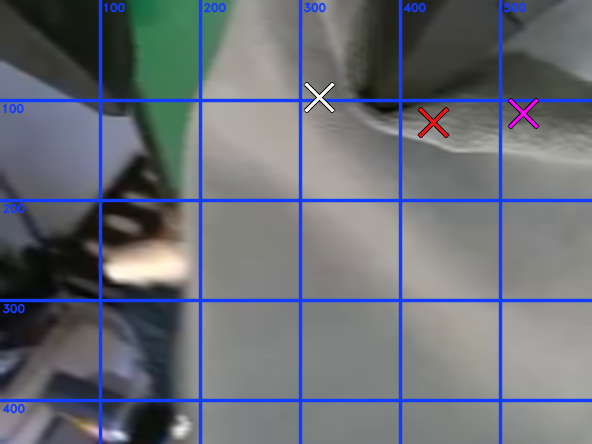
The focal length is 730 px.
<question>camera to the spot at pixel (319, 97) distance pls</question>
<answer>approximately 0.113 m</answer>
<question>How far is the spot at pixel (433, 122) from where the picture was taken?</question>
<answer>approximately 0.104 m</answer>
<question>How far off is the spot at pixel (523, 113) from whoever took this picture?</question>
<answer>approximately 0.104 m</answer>
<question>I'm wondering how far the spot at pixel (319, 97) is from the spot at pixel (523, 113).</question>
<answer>approximately 0.031 m</answer>
